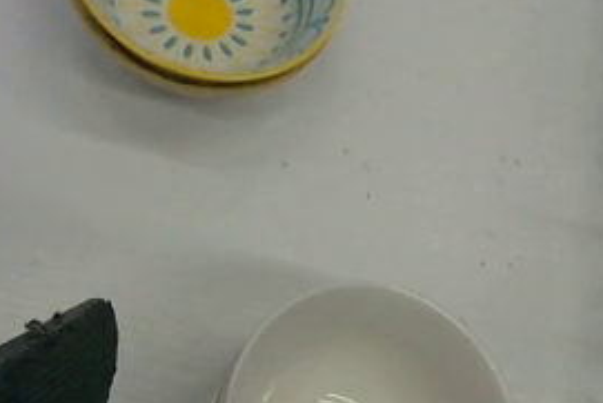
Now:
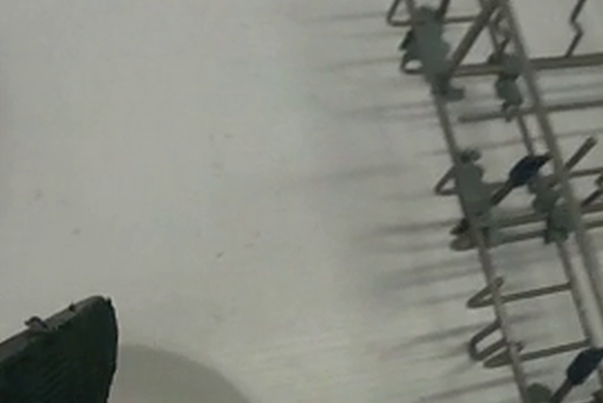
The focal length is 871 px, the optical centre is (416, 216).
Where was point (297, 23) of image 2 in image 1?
[602, 85]
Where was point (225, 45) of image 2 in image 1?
[537, 82]
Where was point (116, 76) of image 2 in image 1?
[439, 75]
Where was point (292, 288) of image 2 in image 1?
[535, 318]
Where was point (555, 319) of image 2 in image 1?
out of view
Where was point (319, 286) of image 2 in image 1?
[559, 325]
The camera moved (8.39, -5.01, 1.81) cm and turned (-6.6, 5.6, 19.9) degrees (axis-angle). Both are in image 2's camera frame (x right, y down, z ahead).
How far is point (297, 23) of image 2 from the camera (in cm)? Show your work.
In image 1: (602, 85)
Lens distortion: small
Corrected for the turn = (602, 85) rotated by (6.6, -5.6, -19.9) degrees = (446, -58)
Shift in x = 446 - 297 = 149 px
Pixels from centre = 446 - 416 = 30 px
Depth = (focal length * move right - pixels from centre * move ahead) / shift = (871 * 8.39 - 30 * 1.81) / 149 = (7307.69 - 54.3) / 149 = 7253.39 / 149 = 48.7 cm
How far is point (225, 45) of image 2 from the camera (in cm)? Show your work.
In image 1: (537, 82)
Lens distortion: small
Corrected for the turn = (537, 82) rotated by (6.6, -5.6, -19.9) degrees = (384, -39)
Shift in x = 384 - 225 = 159 px
Pixels from centre = 384 - 416 = -32 px
Depth = (focal length * move right - pixels from centre * move ahead) / shift = (871 * 8.39 - (-32) * 1.81) / 159 = (7307.69 - (-57.92)) / 159 = 7365.61 / 159 = 46.3 cm
